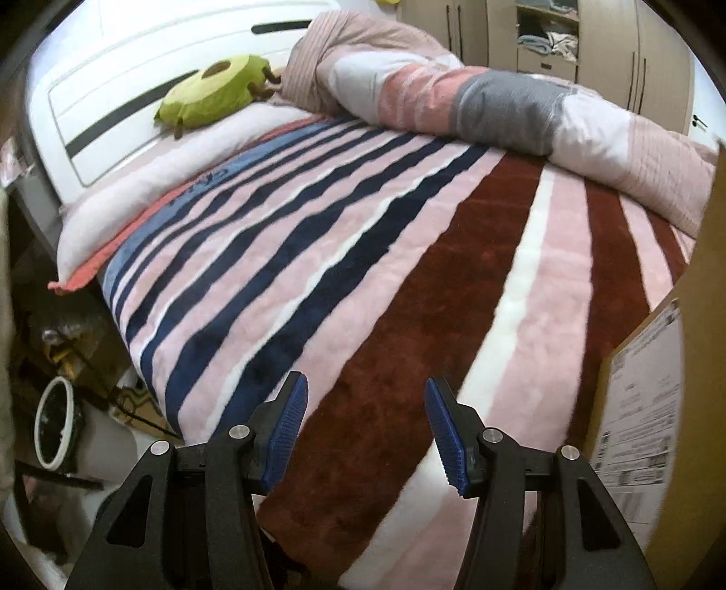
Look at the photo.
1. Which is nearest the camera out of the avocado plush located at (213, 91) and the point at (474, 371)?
The point at (474, 371)
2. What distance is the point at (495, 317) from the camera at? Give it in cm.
19.0 cm
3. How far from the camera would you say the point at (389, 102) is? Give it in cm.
44.1 cm
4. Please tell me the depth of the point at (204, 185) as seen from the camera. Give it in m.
0.421 m
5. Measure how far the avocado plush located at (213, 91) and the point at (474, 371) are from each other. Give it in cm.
76.6 cm
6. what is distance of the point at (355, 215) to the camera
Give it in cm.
28.8 cm
